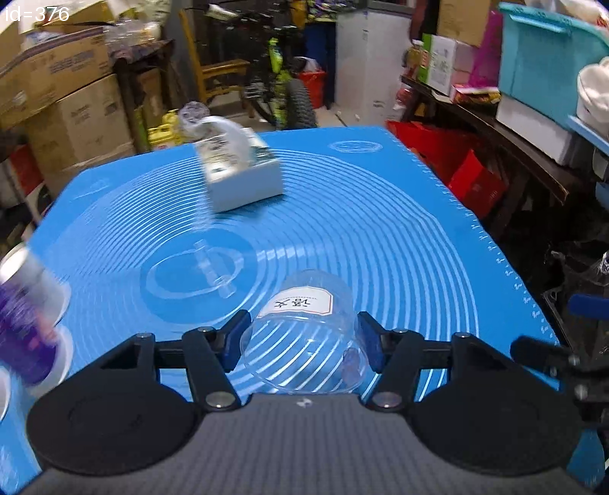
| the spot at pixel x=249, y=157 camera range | 31.7 centimetres. |
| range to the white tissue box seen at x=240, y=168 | 31.4 centimetres. |
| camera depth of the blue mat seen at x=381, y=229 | 31.0 centimetres. |
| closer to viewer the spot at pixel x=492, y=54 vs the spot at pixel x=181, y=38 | The spot at pixel x=492, y=54. |
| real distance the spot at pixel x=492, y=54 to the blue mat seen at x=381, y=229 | 76.0 centimetres. |
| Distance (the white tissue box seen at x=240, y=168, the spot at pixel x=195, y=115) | 161.2 centimetres. |
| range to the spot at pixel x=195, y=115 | 158.8 centimetres. |
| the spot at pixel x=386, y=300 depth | 24.1 centimetres. |
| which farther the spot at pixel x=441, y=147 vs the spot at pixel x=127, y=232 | The spot at pixel x=441, y=147. |
